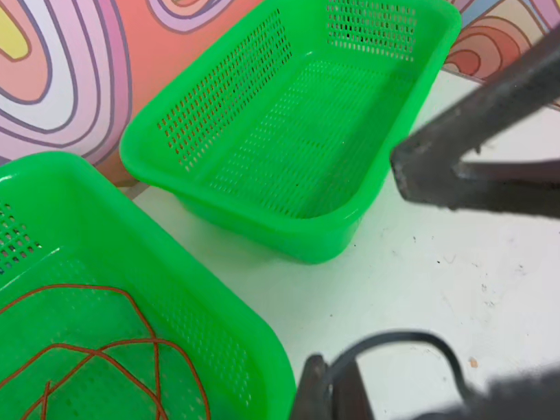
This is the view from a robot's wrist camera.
Point (151, 338) sits 0.43 meters from the camera.
Of the two, point (252, 331) and point (133, 132), the one nearest the camera is point (252, 331).
The estimated depth of point (132, 402) from the camera is 0.41 meters.
